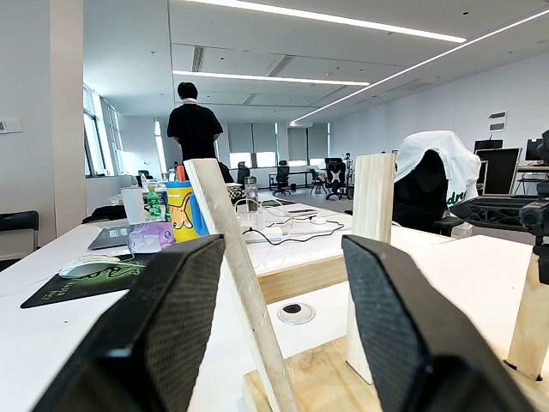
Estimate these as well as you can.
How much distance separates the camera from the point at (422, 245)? Roughly 26.8 in from the viewpoint.
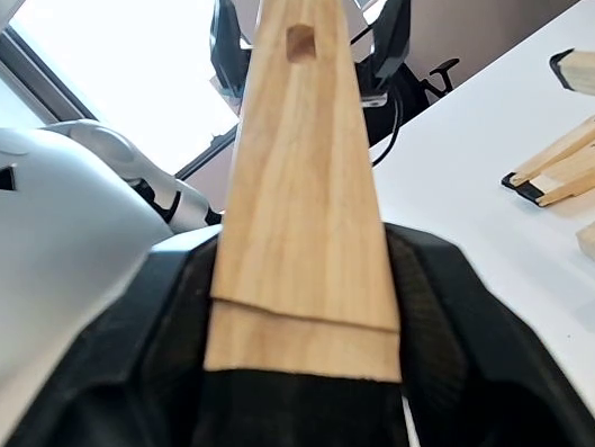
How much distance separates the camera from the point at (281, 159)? Roughly 3.5 in from the viewpoint.
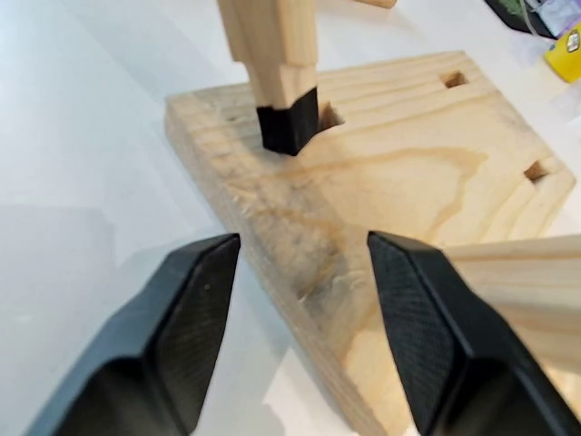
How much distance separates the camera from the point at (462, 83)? Roughly 7.9 in from the viewpoint.
